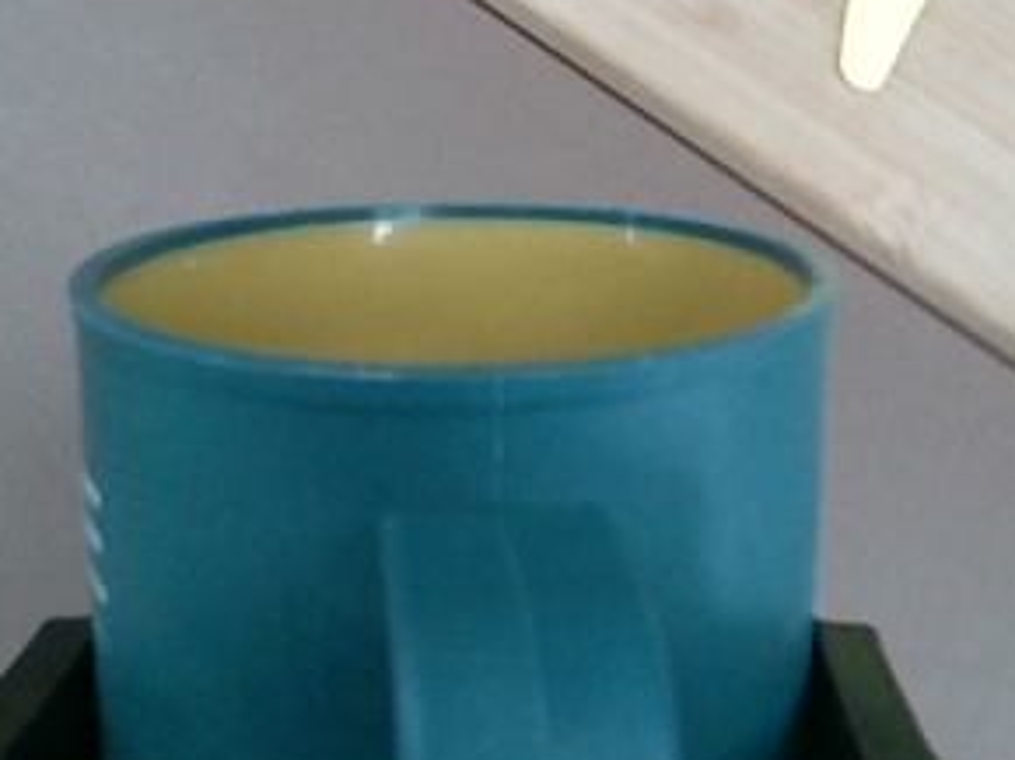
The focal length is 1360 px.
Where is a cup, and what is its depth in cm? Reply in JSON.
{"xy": [456, 474], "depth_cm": 11.2}
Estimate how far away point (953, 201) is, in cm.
34.5
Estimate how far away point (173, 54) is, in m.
0.367
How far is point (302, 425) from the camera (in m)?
0.111
